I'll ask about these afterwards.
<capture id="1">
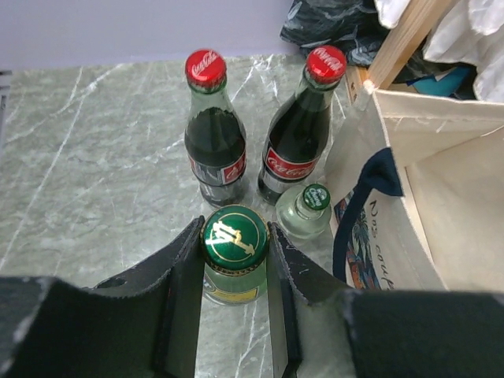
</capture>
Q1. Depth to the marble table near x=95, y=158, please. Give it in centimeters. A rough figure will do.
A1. 48

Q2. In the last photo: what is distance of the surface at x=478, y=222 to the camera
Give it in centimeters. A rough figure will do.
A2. 38

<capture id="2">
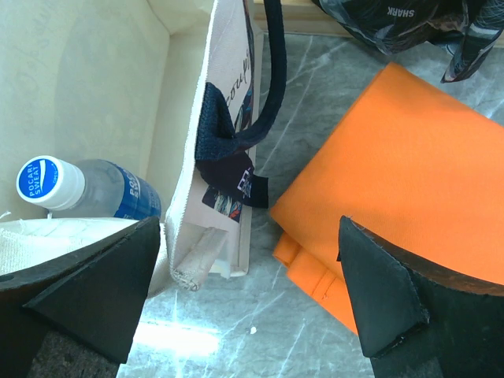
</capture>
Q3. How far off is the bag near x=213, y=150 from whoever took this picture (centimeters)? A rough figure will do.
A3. 14

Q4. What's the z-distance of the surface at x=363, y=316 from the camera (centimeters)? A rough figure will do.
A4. 11

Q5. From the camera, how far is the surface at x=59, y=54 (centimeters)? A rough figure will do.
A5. 25

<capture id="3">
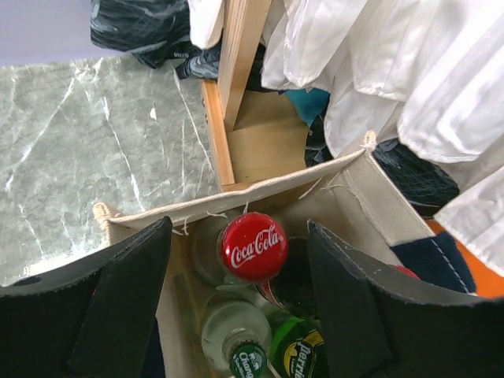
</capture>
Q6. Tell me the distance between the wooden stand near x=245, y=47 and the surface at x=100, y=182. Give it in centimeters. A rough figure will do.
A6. 25

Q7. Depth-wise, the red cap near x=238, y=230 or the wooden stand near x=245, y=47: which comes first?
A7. red cap

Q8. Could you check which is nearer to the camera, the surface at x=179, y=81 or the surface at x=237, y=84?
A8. surface at x=237, y=84

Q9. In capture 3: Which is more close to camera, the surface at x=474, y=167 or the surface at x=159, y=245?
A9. surface at x=159, y=245

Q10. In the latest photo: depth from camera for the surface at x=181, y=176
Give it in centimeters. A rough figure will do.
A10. 40

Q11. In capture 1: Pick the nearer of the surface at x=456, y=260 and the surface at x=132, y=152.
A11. surface at x=456, y=260

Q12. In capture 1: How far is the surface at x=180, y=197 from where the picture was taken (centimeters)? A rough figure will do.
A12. 47

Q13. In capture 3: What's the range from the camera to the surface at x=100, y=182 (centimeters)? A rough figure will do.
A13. 38

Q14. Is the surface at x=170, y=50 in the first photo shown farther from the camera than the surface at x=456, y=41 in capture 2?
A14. Yes

